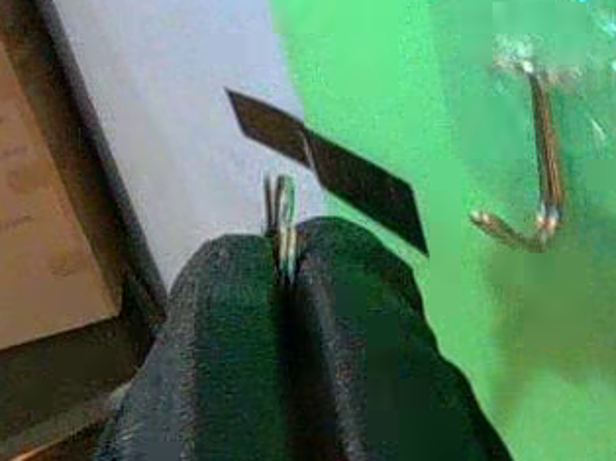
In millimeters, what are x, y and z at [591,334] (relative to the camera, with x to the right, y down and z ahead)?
(44, 16, 134)

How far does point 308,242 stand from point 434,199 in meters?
0.069

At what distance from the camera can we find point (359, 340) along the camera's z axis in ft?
0.234

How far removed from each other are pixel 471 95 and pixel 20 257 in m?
0.541

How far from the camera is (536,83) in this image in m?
0.116

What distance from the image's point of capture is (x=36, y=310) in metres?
0.629

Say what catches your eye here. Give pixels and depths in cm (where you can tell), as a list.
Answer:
- small metal hook (548, 171): 12.1 cm
- thin metal key ring (279, 203)

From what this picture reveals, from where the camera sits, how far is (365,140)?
7.01 inches

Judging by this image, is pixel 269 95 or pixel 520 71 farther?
pixel 269 95

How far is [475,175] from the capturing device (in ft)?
0.462

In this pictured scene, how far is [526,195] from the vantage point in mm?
131

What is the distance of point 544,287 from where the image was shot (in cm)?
14.0

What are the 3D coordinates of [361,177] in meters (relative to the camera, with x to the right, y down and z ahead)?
(0.012, -0.013, 0.190)

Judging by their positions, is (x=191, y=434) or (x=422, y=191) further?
(x=422, y=191)

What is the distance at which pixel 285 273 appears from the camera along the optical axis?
0.093 meters

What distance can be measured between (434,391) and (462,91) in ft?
0.247

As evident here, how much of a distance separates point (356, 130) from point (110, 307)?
19.40 inches

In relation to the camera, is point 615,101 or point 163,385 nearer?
point 163,385
